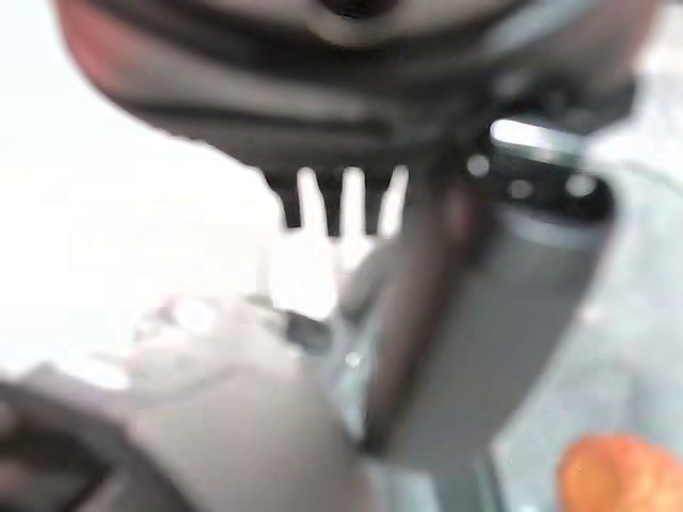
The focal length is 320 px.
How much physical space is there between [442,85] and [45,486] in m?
0.11

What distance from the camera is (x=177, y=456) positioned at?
0.203ft

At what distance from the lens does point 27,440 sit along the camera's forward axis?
64 mm

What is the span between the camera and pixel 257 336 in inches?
4.34

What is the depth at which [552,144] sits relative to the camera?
95 mm

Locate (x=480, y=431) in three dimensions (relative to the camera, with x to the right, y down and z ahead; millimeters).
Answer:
(24, 32, 63)

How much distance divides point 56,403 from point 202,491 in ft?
0.11

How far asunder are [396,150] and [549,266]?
36mm

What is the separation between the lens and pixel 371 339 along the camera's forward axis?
0.792 ft

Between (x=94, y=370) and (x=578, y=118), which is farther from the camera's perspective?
(x=578, y=118)

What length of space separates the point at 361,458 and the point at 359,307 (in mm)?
164

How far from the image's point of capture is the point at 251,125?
0.06 metres

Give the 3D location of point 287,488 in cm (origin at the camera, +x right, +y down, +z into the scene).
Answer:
(-1.5, 4.8, 7.0)

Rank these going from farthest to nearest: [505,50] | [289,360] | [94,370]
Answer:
1. [289,360]
2. [94,370]
3. [505,50]

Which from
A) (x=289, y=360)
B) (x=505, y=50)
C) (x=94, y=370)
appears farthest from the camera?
(x=289, y=360)

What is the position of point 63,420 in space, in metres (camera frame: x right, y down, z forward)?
(-0.058, 0.030, 0.063)

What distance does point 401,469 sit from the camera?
0.259ft

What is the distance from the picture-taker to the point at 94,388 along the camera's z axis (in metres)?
0.07

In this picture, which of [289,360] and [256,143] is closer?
[256,143]

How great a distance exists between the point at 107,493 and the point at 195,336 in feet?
0.13

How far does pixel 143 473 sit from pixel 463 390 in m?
0.06

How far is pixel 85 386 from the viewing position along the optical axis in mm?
66

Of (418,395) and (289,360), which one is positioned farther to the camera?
(289,360)
